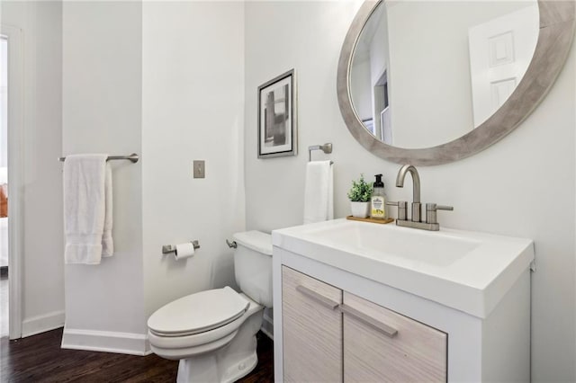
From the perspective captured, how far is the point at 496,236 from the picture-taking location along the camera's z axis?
82cm

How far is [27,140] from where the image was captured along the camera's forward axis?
171 centimetres

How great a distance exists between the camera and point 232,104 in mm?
1921

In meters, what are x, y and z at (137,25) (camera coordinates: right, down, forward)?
(-0.89, -0.98, 1.52)

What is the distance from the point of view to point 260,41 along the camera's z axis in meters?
1.80

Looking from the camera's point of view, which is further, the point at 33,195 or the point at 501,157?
the point at 33,195

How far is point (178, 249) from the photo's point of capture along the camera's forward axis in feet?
5.24

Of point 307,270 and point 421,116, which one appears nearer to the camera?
point 307,270

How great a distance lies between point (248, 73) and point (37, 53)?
4.63 ft

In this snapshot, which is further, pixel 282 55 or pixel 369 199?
pixel 282 55

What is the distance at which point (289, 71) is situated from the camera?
156 cm

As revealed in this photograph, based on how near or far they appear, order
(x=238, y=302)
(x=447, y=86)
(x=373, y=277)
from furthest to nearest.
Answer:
(x=238, y=302), (x=447, y=86), (x=373, y=277)

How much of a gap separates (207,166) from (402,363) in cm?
157

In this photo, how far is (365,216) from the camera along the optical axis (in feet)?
3.72

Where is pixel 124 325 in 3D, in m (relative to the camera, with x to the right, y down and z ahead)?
(-1.00, 0.82, 1.58)

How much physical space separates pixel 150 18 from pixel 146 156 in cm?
83

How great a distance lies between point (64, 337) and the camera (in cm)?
161

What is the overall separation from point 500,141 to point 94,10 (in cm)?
221

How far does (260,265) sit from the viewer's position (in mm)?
1368

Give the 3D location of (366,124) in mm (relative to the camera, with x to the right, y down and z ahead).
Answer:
(361, -308, 1180)

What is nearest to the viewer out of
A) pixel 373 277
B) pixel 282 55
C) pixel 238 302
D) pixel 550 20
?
pixel 373 277

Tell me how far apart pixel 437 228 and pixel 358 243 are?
296 mm

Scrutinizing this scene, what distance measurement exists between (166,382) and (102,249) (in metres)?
0.81
